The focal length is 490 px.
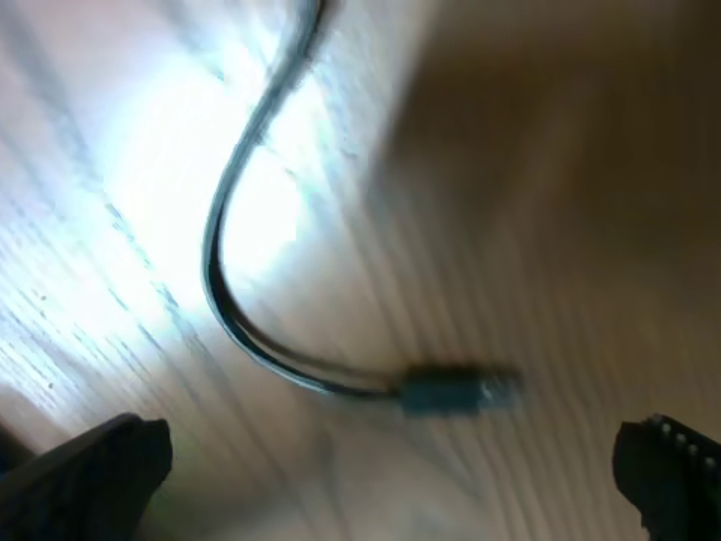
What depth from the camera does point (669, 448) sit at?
7.8 centimetres

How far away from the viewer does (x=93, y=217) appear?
6.47 inches

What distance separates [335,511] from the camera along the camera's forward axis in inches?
8.97

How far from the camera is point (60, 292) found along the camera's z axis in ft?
0.603

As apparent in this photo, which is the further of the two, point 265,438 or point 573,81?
point 265,438

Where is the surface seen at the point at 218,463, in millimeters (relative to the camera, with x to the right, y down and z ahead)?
(-63, 86, 222)

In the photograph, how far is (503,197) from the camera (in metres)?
0.138

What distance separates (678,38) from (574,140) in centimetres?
3.2

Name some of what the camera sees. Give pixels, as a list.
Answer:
- cable (212, 271)

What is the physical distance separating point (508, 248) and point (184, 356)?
0.127 m

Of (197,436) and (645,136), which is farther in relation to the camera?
(197,436)

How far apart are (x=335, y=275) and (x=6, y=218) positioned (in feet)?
0.367

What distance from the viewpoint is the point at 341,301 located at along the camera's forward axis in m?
0.166

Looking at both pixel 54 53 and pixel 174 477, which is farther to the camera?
pixel 174 477

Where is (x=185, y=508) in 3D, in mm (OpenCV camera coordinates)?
(-85, 117, 244)

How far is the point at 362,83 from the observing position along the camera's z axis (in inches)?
5.08

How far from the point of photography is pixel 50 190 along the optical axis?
0.532 ft

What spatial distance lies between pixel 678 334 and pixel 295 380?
0.134m
